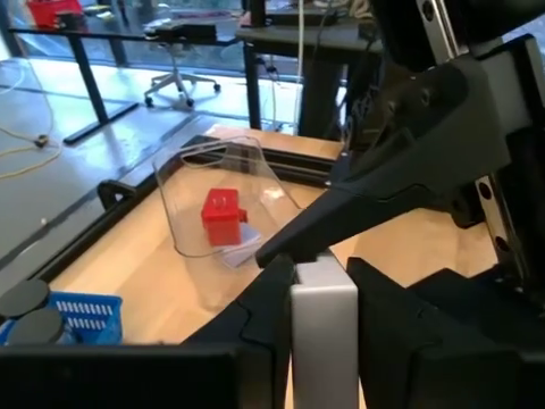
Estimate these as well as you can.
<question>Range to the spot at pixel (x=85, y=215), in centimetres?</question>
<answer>around 203.7 cm</answer>
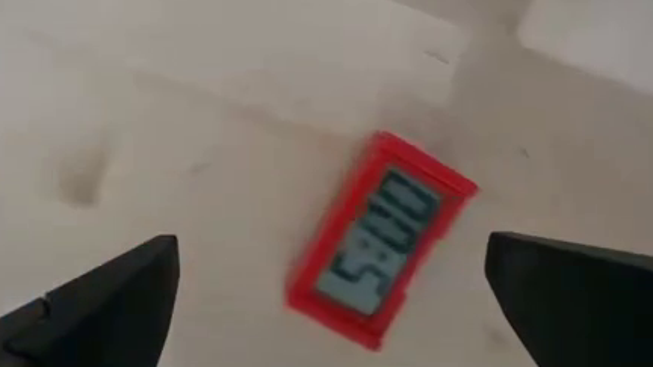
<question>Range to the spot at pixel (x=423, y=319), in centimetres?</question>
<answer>around 17.5 cm</answer>
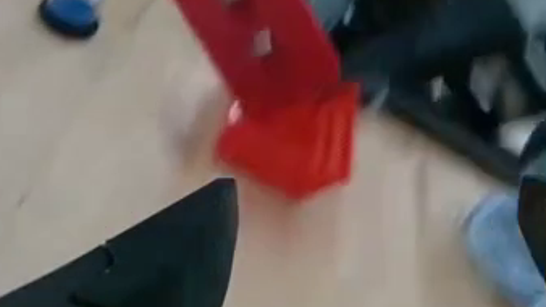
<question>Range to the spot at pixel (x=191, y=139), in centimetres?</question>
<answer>around 44.0 cm</answer>
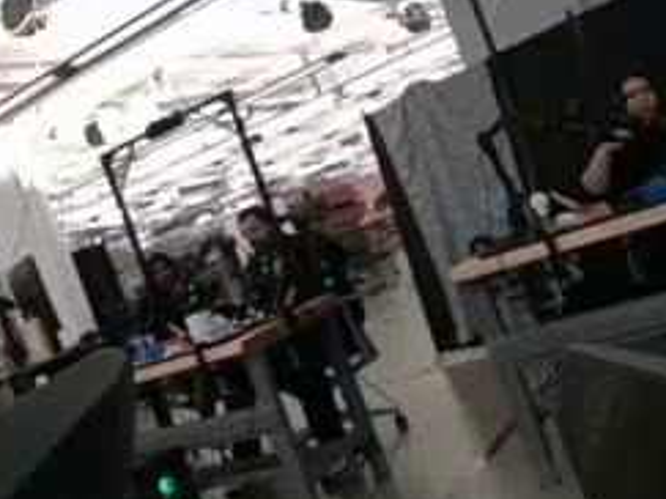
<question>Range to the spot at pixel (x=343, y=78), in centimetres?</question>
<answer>around 493.8 cm</answer>
